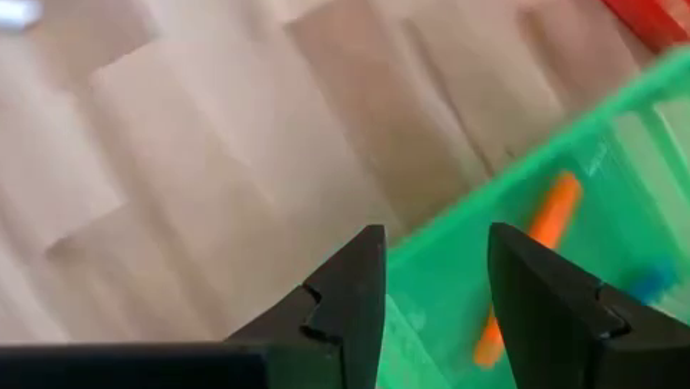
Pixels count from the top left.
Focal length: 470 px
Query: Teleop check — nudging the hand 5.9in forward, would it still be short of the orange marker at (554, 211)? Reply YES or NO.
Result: NO.
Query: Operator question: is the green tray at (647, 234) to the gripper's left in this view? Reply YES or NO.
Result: NO.
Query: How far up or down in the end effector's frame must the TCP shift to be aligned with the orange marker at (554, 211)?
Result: Down 1.5in.
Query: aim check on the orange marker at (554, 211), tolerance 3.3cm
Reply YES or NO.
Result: NO.
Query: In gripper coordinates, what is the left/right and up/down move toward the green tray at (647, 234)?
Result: Right 4.2in, then down 2.0in.
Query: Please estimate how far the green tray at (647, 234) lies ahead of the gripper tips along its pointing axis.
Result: 3.7in.
